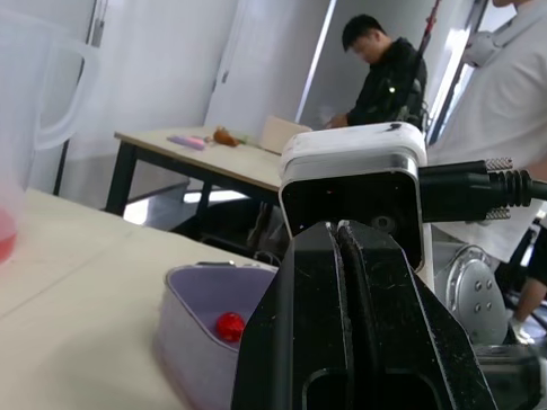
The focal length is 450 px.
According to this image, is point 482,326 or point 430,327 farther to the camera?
point 482,326

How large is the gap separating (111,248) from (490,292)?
0.490m

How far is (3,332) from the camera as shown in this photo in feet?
1.253

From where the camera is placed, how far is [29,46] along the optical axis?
1.403ft

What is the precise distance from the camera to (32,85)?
17.77 inches

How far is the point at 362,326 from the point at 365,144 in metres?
0.079

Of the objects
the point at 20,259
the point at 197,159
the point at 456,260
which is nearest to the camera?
the point at 456,260

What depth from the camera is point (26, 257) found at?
514mm

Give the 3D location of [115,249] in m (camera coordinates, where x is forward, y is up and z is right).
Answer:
(0.599, -0.059, -0.209)

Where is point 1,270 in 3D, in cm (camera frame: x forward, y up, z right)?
(47.3, -6.9, -28.3)

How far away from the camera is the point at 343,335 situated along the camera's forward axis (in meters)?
0.061

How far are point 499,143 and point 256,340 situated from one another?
0.980 metres

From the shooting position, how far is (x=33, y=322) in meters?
0.405

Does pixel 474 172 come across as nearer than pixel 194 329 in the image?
Yes

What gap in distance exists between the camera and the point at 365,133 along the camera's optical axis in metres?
0.140

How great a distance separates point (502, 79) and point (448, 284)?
0.820 m

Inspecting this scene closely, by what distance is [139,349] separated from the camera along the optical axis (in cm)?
40.6

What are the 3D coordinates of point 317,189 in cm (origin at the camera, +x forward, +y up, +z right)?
(13.6, 0.5, 1.3)

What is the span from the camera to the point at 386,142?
0.432 ft

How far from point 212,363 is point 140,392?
0.072m

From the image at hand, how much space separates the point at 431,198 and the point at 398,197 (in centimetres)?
1.2

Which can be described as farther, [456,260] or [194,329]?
[194,329]

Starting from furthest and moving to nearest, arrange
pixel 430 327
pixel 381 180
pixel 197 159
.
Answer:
pixel 197 159 > pixel 381 180 > pixel 430 327
